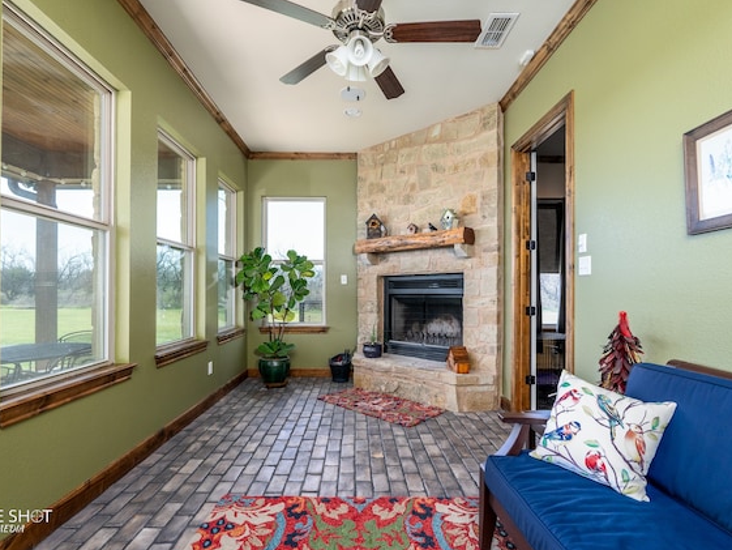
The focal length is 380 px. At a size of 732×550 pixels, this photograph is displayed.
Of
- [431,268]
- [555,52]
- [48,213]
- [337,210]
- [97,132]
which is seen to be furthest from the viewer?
[337,210]

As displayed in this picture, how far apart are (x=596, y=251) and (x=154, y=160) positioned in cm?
303

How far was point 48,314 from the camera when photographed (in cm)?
191

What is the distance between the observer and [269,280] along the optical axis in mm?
4365

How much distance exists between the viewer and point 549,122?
282 cm

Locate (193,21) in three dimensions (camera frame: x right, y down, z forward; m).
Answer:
(-1.14, -1.68, 2.48)

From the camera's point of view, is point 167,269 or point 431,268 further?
point 431,268

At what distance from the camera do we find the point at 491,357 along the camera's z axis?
3.58 metres

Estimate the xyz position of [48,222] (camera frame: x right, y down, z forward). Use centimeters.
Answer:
(-162, -27, 191)

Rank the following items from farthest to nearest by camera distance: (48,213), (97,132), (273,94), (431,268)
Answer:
(431,268) → (273,94) → (97,132) → (48,213)

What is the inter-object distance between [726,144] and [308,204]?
4.22 m

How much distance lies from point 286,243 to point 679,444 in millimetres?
4401

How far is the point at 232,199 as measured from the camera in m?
4.79

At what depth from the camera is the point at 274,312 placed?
484cm

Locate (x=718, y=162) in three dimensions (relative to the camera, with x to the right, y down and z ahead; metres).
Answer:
(1.37, -0.44, 1.47)

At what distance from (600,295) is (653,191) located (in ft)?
2.17

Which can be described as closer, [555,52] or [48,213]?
[48,213]

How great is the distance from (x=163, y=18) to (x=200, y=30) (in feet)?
0.73

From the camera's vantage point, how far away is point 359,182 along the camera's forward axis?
190 inches

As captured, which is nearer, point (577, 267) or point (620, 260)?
point (620, 260)

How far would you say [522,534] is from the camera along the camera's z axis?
130 centimetres

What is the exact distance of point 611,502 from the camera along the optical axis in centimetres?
127

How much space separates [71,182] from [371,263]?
3.06 m
